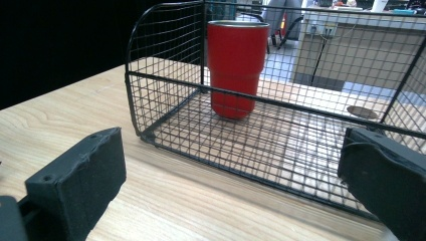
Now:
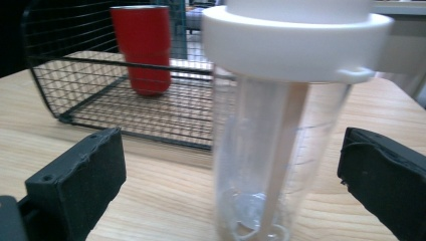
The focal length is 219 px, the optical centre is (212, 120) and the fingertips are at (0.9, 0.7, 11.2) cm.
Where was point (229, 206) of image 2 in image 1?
out of view
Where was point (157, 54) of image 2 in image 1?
[246, 78]
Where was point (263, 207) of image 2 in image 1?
out of view
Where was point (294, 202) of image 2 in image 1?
out of view
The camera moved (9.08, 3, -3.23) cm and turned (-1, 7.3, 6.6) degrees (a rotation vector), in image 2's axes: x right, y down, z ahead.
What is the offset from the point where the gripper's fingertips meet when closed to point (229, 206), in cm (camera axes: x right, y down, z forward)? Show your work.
Same point in image 1: out of view, so can't triangulate
Estimated depth: about 17.1 cm
Right of the camera = (x - centre x) * depth / focal length = (229 - 212) * 17.1 / 219 = 1.3 cm
Down from the camera = (y - centre y) * depth / focal length = (206 - 120) * 17.1 / 219 = 6.7 cm
From the fingertips = (right, down, depth) - fingertips = (1.3, 6.7, 17.1) - (0.9, 0.7, 11.2) = (0.4, 6.0, 5.9) cm
Would closing now pinch that exact spot? no
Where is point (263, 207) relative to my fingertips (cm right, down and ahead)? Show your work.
Same point in image 1: out of view, so can't triangulate
Estimated depth: about 15.3 cm
Right of the camera = (x - centre x) * depth / focal length = (263 - 212) * 15.3 / 219 = 3.6 cm
Down from the camera = (y - centre y) * depth / focal length = (207 - 120) * 15.3 / 219 = 6.1 cm
From the fingertips = (right, down, depth) - fingertips = (3.6, 6.1, 15.3) - (0.9, 0.7, 11.2) = (2.7, 5.4, 4.1) cm
Would closing now pinch that exact spot? no
